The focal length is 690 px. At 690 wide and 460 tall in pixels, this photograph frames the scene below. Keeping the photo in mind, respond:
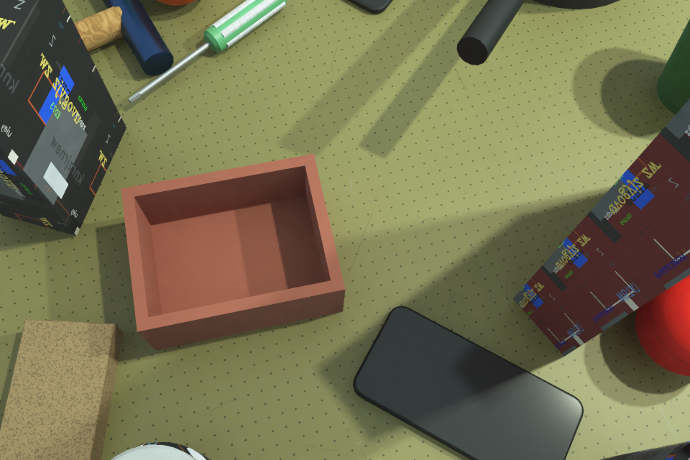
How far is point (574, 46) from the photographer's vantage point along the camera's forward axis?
0.600 m

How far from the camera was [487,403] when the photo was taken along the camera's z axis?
47.3 cm

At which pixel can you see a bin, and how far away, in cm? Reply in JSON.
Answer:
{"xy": [231, 251], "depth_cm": 51.5}

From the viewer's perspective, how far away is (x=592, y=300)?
1.361 feet

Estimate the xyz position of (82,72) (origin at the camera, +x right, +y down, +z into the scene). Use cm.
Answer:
(-17.6, -10.5, 46.3)

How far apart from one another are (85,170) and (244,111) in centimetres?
13.4

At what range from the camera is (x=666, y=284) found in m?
0.345

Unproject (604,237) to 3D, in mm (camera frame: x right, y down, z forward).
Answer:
(137, 4, 366)

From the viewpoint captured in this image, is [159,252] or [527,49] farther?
[527,49]

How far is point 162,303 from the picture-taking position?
1.634 feet

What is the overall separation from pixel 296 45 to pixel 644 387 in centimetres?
38.2

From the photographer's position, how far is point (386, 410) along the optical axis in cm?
47.1

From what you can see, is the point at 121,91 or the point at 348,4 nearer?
the point at 121,91

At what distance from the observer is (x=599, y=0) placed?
0.607 metres

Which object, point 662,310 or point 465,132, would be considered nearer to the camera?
point 662,310

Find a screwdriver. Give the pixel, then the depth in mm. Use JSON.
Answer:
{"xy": [224, 34], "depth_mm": 568}

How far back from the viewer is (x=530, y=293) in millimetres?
481

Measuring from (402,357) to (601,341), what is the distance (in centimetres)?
14.6

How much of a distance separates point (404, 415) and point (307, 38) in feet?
1.064
